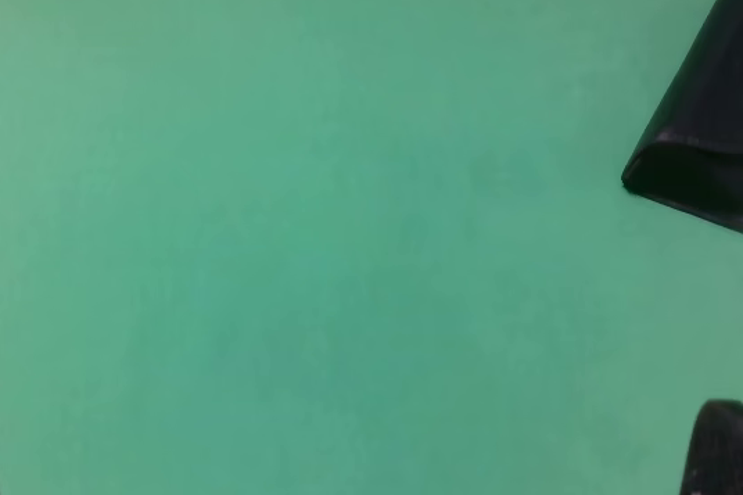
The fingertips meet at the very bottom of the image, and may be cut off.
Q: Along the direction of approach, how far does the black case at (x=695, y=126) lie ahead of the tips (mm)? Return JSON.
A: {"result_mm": 299}
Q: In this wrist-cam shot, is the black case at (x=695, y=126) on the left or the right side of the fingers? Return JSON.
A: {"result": "right"}
